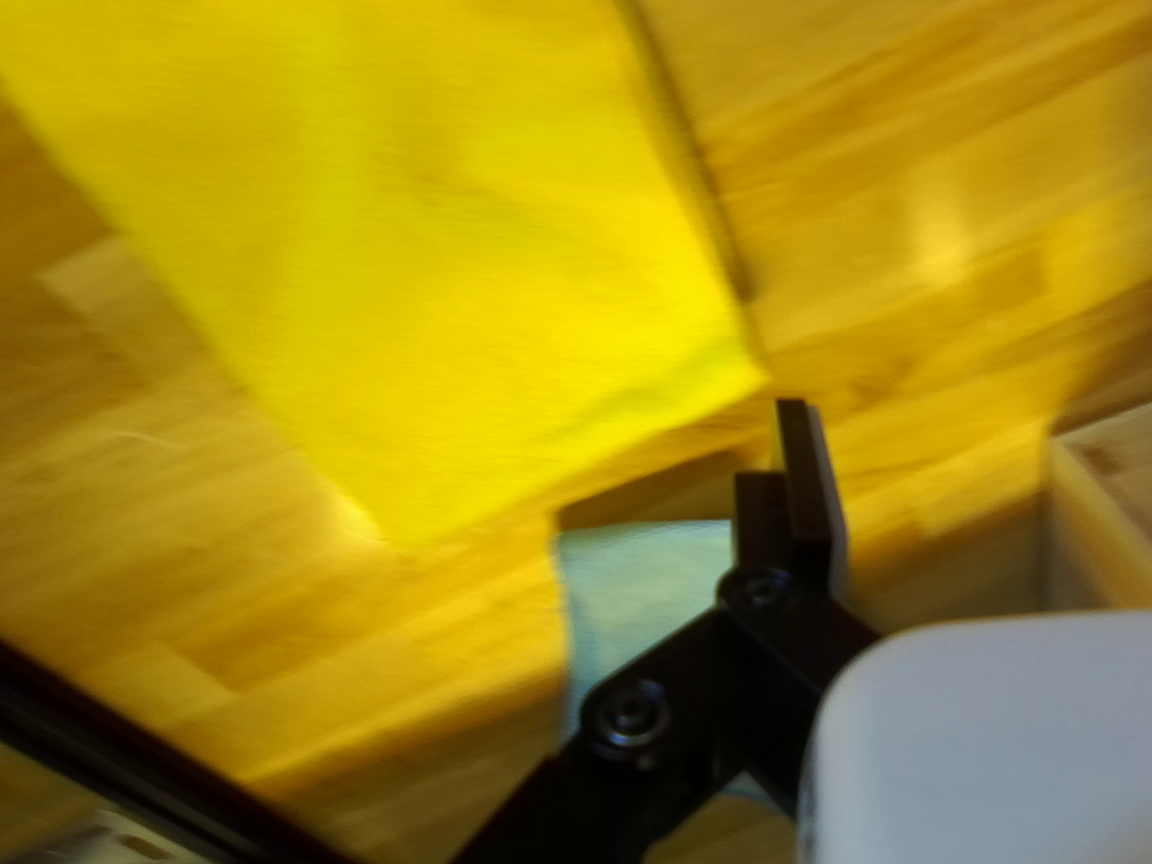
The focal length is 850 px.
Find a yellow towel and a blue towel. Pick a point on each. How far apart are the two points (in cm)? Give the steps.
Yellow towel: at (374, 166), depth ≈ 24.6 cm
Blue towel: at (641, 568), depth ≈ 35.2 cm
Offset across the image ≈ 15.0 cm
Depth offset = 35.2 - 24.6 = 10.6 cm
Distance = √(offset across the image² + depth offset²) = √(15.0² + 10.6²) = 18.4 cm
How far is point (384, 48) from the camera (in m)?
0.230
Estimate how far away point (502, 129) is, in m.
0.249
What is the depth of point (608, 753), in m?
0.089
